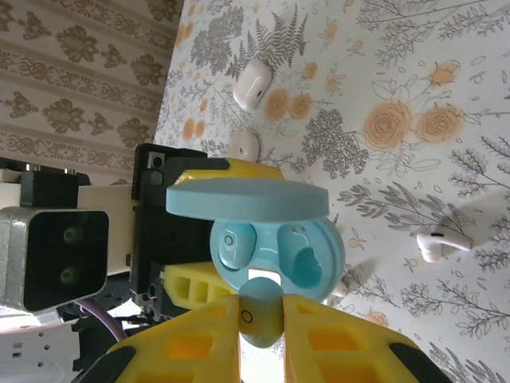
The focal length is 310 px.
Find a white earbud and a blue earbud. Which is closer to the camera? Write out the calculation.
White earbud: pixel (431, 241), depth ≈ 21.2 cm
Blue earbud: pixel (237, 237), depth ≈ 12.4 cm
Comparison: 12.4 < 21.2
Answer: blue earbud
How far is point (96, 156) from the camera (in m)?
0.67
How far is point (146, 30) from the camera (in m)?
0.66
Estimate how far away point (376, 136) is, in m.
0.27
